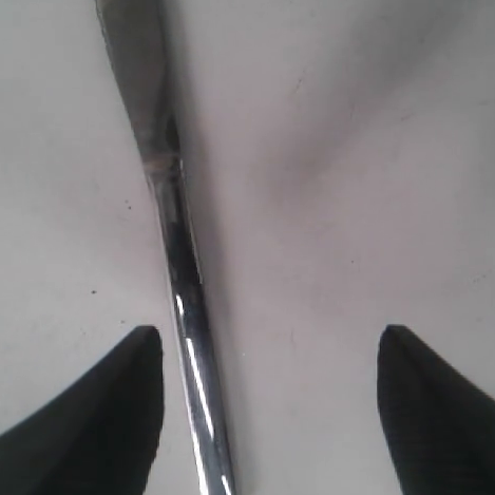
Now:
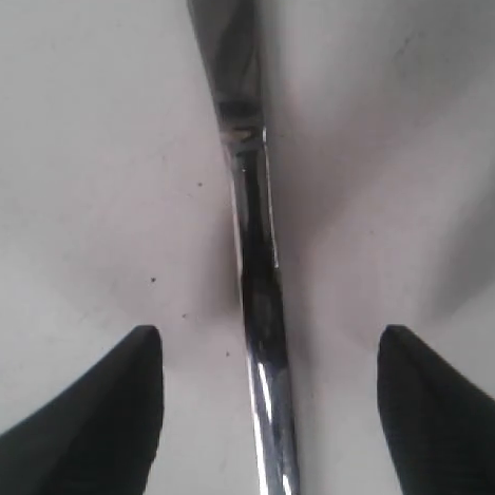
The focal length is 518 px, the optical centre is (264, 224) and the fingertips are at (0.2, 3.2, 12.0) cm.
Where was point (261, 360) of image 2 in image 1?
[192, 357]
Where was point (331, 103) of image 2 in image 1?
[240, 134]
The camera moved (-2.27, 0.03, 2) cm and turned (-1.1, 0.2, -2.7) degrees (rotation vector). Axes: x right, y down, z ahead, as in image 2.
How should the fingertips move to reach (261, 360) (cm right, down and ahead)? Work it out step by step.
Same point in image 1: (192, 357)
Lens distortion: small
Without the rotation = (192, 357) rotated by (1.1, -0.2, 2.7) degrees = (185, 343)
Disparity in x = 185 - 261 = -76 px
Pixels from centre = 185 - 264 = -79 px
Depth = (focal length * move right - pixels from centre * move ahead) / disparity = (518 * (-2.27) - (-79) * 2) / (-76) = (-1175.86 - (-158)) / (-76) = -1017.86 / (-76) = 13.4 cm
Right of the camera = (x - centre x) * depth / focal length = (261 - 264) * 13.4 / 518 = -0.1 cm
Down from the camera = (y - centre y) * depth / focal length = (360 - 224) * 13.4 / 518 = 3.5 cm
Offset = (right, down, depth) - fingertips = (-0.1, 3.5, 13.4) - (0.2, 3.2, 12.0) = (-0.3, 0.3, 1.4) cm
Between the fingers? maybe
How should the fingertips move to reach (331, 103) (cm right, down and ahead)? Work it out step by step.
Same point in image 1: (240, 134)
Lens distortion: small
Without the rotation = (240, 134) rotated by (1.1, -0.2, 2.7) degrees = (243, 123)
Disparity in x = 243 - 331 = -88 px
Pixels from centre = 243 - 264 = -21 px
Depth = (focal length * move right - pixels from centre * move ahead) / disparity = (518 * (-2.27) - (-21) * 2) / (-88) = (-1175.86 - (-42)) / (-88) = -1133.86 / (-88) = 12.9 cm
Right of the camera = (x - centre x) * depth / focal length = (331 - 264) * 12.9 / 518 = 1.7 cm
Down from the camera = (y - centre y) * depth / focal length = (103 - 224) * 12.9 / 518 = -3.0 cm
Offset = (right, down, depth) - fingertips = (1.7, -3.0, 12.9) - (0.2, 3.2, 12.0) = (1.5, -6.2, 0.9) cm
Between the fingers? no
